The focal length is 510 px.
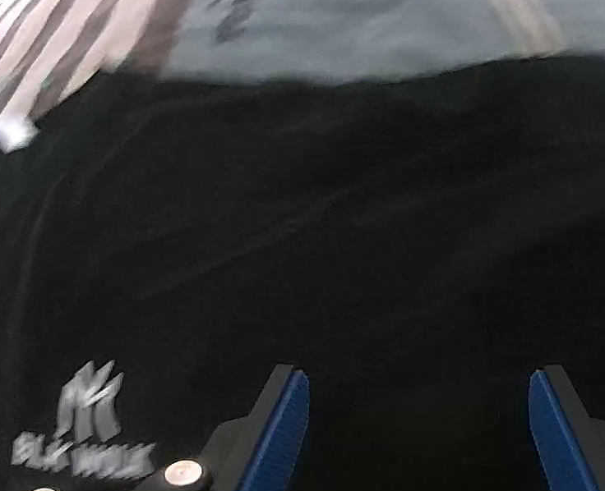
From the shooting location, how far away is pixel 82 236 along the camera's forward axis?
22.1 centimetres

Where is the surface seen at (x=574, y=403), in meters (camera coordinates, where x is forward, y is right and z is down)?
(0.087, 0.053, 0.033)

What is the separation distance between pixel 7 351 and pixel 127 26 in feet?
0.987

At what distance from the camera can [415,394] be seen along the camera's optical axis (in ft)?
0.437

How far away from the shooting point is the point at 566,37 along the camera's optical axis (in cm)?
21.1

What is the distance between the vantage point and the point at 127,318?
18.6 centimetres

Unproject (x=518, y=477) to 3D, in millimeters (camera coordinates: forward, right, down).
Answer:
(111, 53, 61)

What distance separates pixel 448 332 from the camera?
0.140 m

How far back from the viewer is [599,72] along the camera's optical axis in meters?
0.165

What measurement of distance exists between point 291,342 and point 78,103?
0.235 m

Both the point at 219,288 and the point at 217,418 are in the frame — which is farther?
the point at 219,288

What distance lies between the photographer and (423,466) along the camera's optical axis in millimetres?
121

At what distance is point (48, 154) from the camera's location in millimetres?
277

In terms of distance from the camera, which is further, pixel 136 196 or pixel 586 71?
pixel 136 196

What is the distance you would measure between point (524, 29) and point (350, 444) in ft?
0.706

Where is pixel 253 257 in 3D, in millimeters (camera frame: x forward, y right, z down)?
(183, -18, 4)

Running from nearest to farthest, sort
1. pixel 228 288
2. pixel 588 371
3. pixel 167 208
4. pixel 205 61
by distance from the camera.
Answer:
pixel 588 371, pixel 228 288, pixel 167 208, pixel 205 61

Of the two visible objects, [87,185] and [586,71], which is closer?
[586,71]

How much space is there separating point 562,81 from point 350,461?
156 mm

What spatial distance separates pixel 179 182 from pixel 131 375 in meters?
0.089

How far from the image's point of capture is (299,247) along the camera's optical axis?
0.178 meters

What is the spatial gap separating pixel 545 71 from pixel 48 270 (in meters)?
0.233

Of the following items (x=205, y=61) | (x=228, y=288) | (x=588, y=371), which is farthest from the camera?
(x=205, y=61)
